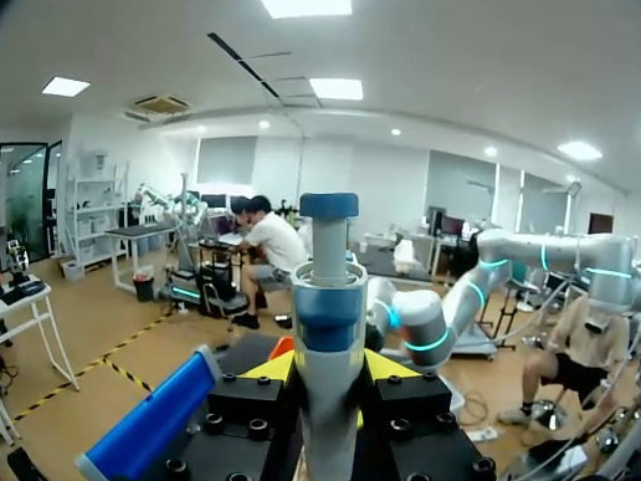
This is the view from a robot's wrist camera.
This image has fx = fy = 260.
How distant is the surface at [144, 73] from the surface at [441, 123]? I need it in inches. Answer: 157.0 inches.
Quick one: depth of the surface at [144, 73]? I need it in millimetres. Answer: 2041 millimetres.
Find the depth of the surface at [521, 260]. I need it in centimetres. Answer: 59.0 centimetres.
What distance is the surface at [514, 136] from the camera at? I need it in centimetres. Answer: 301.6 centimetres.
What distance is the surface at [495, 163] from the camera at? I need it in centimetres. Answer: 480.5 centimetres.
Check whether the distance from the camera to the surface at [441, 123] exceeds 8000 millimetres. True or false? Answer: False.
